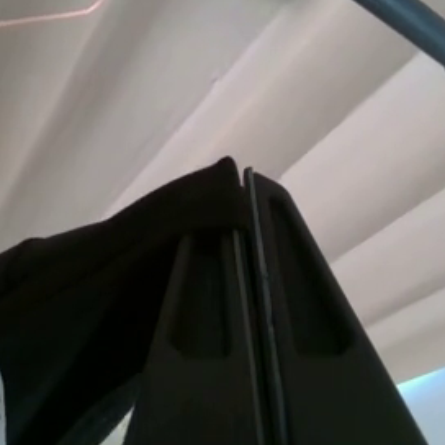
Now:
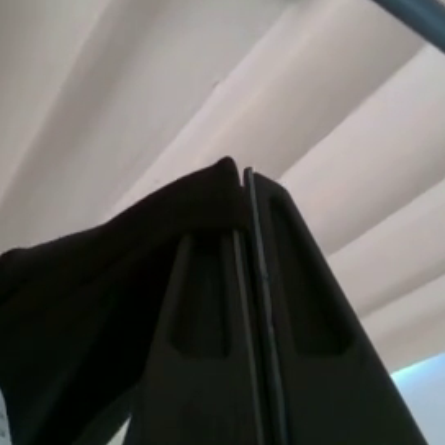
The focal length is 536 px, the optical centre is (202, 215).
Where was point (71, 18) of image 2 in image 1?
[74, 16]
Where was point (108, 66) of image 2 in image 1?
[110, 64]
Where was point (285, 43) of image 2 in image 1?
[282, 44]
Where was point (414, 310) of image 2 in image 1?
[418, 320]
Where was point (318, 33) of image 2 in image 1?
[315, 35]
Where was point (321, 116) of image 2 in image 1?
[319, 119]
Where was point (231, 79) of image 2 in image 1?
[228, 79]
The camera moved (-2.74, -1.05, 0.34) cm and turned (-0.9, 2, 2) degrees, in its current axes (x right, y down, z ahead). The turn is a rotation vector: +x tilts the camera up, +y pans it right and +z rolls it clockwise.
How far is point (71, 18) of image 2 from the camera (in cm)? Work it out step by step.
Same point in image 1: (74, 16)
Lens distortion: small
Corrected for the turn = (74, 16) rotated by (0.9, -2, -2) degrees = (46, 9)
Disparity in x = 46 - 71 = -25 px
Pixels from centre = 46 - 202 = -156 px
Depth = (focal length * move right - pixels from centre * move ahead) / disparity = (536 * (-2.74) - (-156) * 0.34) / (-25) = (-1468.64 - (-53.04)) / (-25) = -1415.6 / (-25) = 56.6 cm
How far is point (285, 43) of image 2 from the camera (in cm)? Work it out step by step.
Same point in image 1: (282, 44)
Lens distortion: small
Corrected for the turn = (282, 44) rotated by (0.9, -2, -2) degrees = (257, 33)
Disparity in x = 257 - 285 = -28 px
Pixels from centre = 257 - 202 = 55 px
Depth = (focal length * move right - pixels from centre * move ahead) / disparity = (536 * (-2.74) - 55 * 0.34) / (-28) = (-1468.64 - 18.7) / (-28) = -1487.34 / (-28) = 53.1 cm
